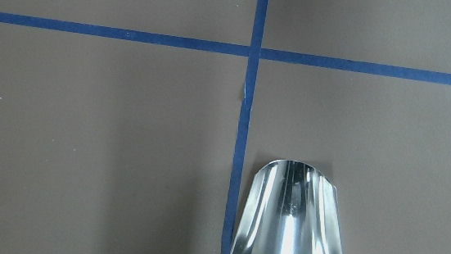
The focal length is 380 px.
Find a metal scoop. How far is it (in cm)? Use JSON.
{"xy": [286, 241], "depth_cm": 32.3}
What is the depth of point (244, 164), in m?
0.352
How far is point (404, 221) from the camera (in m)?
0.338
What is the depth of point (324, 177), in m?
0.336
